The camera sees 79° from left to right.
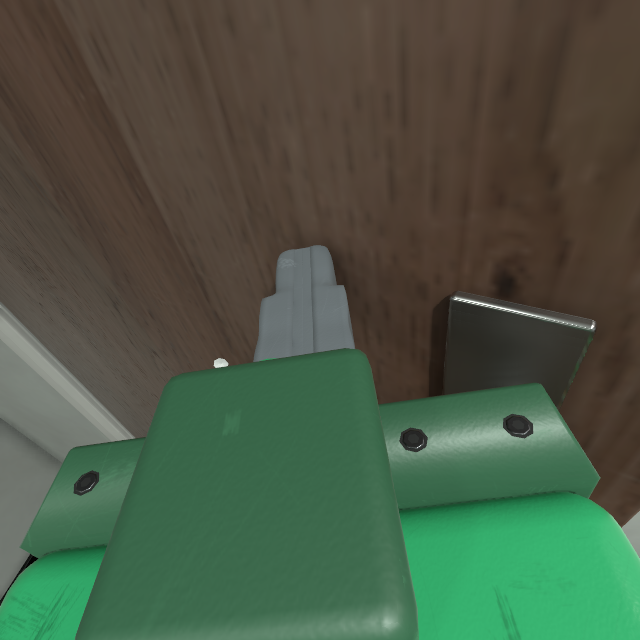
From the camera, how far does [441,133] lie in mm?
99

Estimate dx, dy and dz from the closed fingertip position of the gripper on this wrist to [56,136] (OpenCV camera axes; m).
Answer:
(-0.130, -0.076, 0.039)

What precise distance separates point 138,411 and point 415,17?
2.196 feet

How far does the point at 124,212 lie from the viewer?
21.3cm

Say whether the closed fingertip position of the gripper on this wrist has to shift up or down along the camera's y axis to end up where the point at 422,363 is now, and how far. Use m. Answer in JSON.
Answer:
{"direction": "down", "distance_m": 0.036}

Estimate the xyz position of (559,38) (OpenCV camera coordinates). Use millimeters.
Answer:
(47, -55, 76)

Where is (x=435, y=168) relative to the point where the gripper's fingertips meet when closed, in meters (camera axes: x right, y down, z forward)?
(0.036, -0.024, -0.051)

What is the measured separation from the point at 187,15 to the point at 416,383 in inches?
6.28

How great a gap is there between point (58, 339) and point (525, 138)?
0.652m

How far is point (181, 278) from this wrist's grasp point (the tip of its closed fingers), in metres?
0.108

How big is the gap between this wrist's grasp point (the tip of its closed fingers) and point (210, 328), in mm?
124

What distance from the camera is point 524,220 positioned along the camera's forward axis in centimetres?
10.3

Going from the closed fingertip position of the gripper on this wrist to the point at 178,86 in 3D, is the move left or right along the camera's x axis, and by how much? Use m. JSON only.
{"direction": "left", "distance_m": 0.045}

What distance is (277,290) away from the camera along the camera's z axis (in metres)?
0.130

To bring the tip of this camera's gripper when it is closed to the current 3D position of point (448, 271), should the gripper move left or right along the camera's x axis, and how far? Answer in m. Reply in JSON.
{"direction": "right", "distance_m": 0.047}

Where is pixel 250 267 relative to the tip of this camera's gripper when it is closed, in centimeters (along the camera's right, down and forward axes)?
(-2.9, -0.8, 2.8)

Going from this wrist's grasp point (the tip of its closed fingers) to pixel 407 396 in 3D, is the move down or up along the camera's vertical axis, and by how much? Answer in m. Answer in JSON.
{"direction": "down", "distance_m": 0.055}

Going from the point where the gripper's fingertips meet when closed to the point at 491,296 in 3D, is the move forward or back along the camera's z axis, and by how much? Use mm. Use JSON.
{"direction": "back", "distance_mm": 32}

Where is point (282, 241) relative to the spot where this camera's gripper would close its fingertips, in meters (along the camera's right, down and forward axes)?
(-0.011, -0.015, 0.003)

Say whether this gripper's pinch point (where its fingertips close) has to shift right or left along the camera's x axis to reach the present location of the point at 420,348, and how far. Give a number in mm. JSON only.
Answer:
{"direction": "right", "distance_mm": 46}
